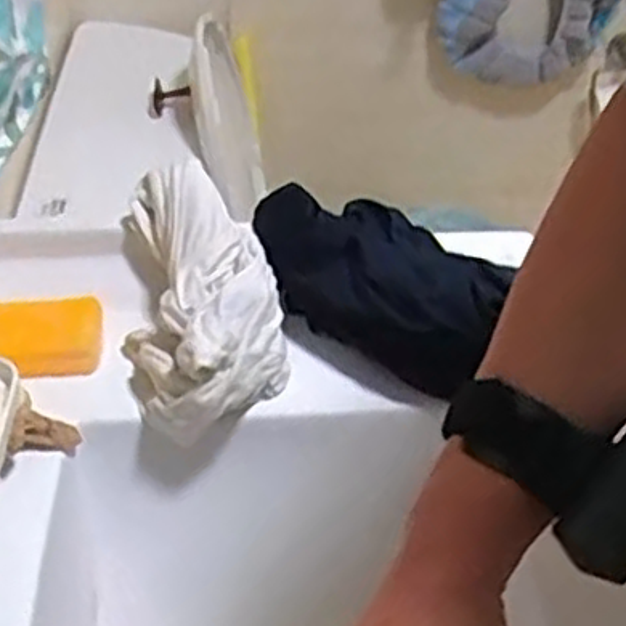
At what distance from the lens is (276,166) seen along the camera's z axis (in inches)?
63.15

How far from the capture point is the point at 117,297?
0.708 meters

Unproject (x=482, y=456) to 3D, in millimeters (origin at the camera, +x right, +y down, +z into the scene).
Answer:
(75, 64, 425)

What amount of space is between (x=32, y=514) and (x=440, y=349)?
28.3 centimetres

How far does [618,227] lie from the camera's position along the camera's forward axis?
43.6 centimetres

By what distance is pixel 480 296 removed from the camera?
0.636 meters

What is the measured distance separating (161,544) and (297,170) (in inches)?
41.33

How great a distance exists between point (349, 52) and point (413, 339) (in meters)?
1.022

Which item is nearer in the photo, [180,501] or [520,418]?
[520,418]

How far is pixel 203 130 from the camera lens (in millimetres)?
1051

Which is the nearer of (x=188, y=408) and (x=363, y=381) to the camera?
(x=188, y=408)

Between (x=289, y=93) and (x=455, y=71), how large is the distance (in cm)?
26.9

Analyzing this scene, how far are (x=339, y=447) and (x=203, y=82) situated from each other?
19.70 inches

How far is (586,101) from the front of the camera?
1646 mm

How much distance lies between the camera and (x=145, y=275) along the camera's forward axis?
0.726 metres

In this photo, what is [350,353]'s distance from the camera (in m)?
0.672

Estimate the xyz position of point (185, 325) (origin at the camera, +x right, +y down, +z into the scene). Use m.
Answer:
(-0.083, 0.008, 0.627)

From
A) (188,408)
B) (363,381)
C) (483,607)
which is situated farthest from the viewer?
(363,381)

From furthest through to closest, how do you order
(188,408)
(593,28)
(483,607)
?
1. (593,28)
2. (188,408)
3. (483,607)

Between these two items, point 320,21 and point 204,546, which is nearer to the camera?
point 204,546

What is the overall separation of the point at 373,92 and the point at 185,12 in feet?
1.286

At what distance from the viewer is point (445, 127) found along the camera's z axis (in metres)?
1.688

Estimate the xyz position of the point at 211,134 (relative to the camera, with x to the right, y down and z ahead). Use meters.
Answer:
(-0.109, -0.192, 1.031)
